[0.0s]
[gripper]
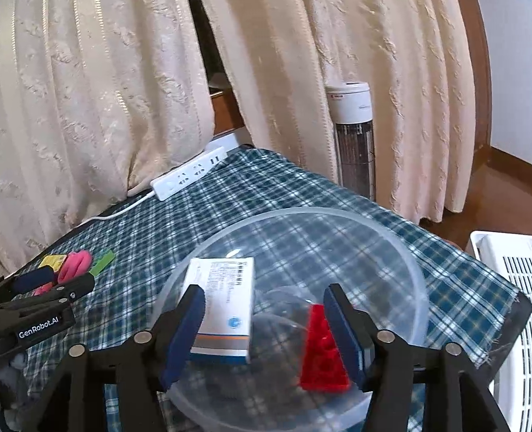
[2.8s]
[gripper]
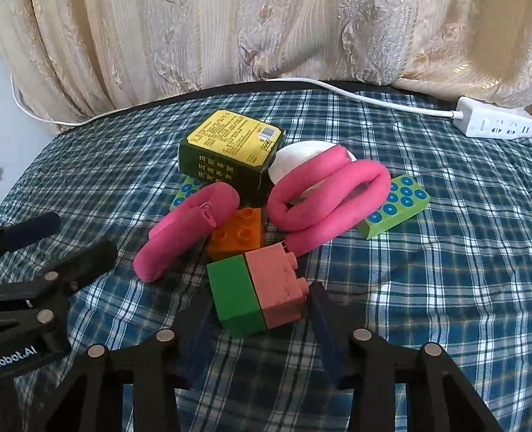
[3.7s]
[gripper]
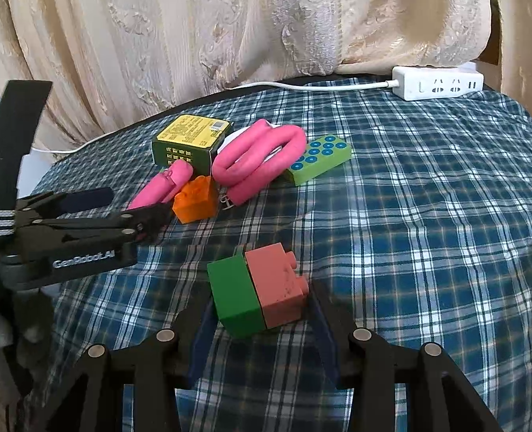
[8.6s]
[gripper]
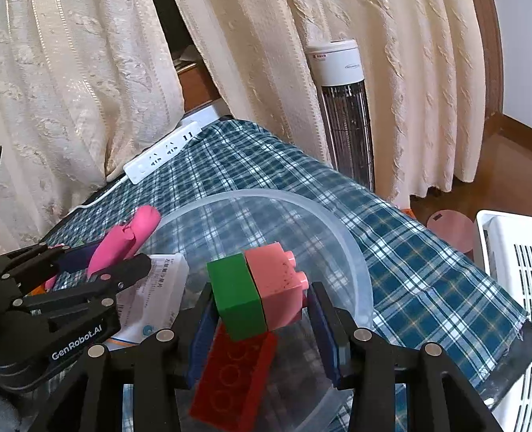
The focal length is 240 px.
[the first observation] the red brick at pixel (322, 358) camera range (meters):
0.136
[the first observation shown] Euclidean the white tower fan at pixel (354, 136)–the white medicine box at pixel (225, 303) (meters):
0.552
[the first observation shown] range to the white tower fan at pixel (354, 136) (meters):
0.588
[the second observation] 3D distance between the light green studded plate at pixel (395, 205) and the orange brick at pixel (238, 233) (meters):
0.103
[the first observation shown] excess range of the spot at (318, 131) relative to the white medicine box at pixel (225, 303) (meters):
0.350
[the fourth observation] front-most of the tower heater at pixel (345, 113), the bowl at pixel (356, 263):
bowl
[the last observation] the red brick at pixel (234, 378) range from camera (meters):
0.109
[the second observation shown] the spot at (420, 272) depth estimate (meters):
0.125
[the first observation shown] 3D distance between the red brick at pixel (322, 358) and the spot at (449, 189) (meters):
1.363
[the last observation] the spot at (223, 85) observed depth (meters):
0.498
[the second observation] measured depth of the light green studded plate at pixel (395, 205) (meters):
0.145
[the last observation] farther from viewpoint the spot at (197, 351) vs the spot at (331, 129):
spot at (331, 129)
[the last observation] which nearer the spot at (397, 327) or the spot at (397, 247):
spot at (397, 327)
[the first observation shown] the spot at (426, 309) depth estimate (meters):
0.129
